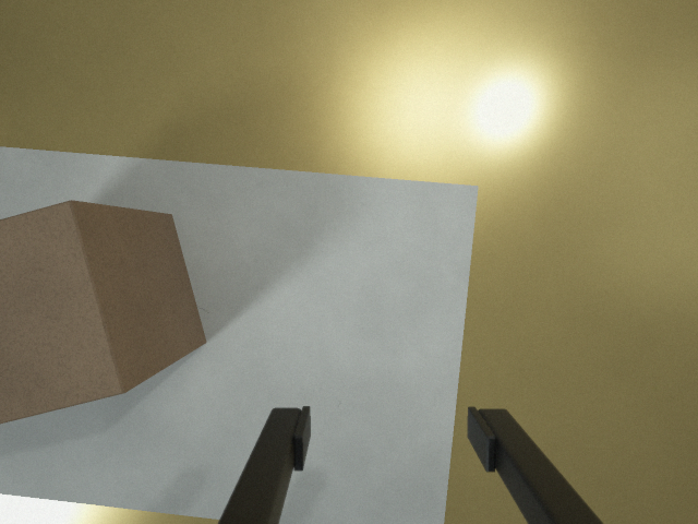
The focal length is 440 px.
Query: Sideways adjustment for the box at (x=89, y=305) in centimetres?
Result: 12.4 cm to the left.
Query: Estimate the sideways and vertical offset of the point at (x=572, y=81) from the gripper's line of sight. Answer in centimetres.
Result: 12.2 cm to the right, 15.1 cm up.
Query: Which way is the point at (x=178, y=81), left or right of the gripper jaws?
Result: Left.
Query: Tell the distance of the fingers tips to the point at (x=109, y=369). Answer in centimetres.
Result: 12.8 cm.
Query: What forward distance along the tool axis separates the fingertips from the point at (x=572, y=81) in centimetres?
Result: 14.6 cm.
Query: Distance the end effector must still advance to draw level with the box in centimetres?
Result: 5.3 cm.
